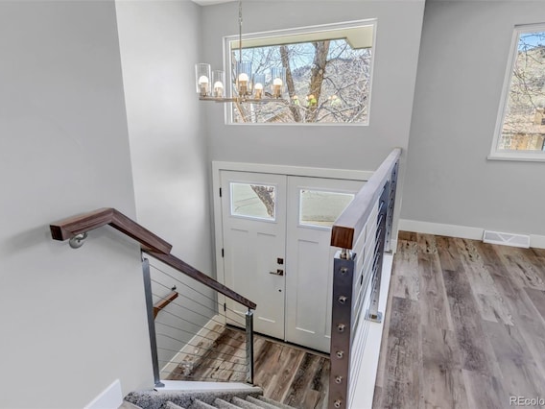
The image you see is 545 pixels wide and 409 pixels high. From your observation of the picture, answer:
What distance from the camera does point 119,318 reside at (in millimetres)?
1269

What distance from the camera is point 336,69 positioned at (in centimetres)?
352

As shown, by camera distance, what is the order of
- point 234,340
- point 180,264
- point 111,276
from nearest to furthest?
1. point 111,276
2. point 180,264
3. point 234,340

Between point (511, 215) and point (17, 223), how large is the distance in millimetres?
4644

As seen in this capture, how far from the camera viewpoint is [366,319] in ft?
6.59

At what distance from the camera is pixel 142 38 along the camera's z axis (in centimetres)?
292

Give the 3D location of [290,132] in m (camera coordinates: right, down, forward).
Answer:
(0.21, -0.85, 3.68)

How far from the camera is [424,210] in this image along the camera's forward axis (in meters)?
4.16

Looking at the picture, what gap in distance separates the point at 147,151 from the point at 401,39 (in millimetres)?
2719

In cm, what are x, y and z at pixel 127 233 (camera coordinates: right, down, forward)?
(-57, 11, 120)

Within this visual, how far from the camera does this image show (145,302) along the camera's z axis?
1.42m

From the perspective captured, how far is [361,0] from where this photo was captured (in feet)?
10.1

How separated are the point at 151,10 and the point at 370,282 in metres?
3.15

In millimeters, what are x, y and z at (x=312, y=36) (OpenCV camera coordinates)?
(437, -1864, 3446)

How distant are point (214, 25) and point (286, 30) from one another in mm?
916

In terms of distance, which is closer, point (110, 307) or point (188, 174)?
point (110, 307)

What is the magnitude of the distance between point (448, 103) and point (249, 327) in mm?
3446

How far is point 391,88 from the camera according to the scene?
312 centimetres

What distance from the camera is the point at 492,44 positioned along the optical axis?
11.5 ft

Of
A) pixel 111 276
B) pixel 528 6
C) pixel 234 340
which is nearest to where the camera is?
pixel 111 276

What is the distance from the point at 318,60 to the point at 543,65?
8.09ft

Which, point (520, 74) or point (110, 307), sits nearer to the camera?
point (110, 307)
